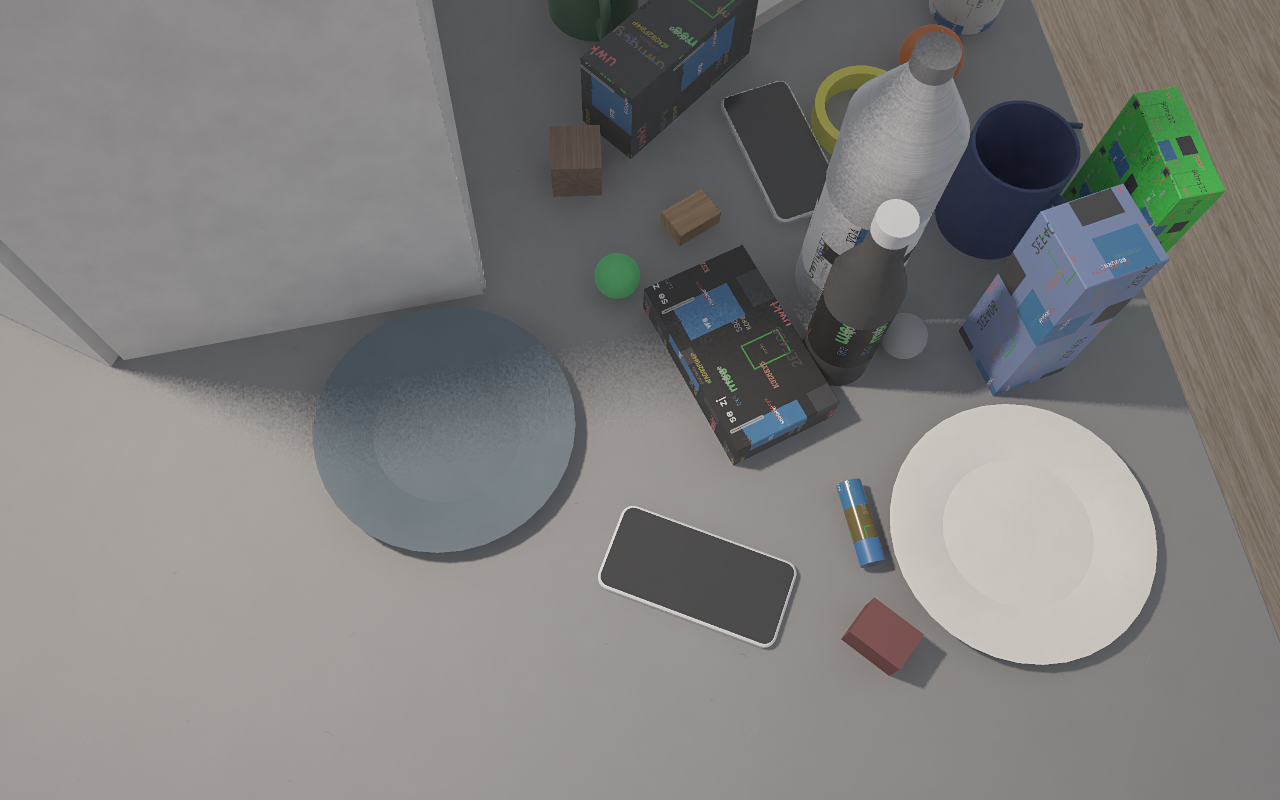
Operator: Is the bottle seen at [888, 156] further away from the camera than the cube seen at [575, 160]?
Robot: no
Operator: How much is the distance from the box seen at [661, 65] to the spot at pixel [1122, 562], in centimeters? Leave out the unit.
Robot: 56.6
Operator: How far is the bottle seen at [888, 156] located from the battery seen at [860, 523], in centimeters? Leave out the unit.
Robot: 29.8
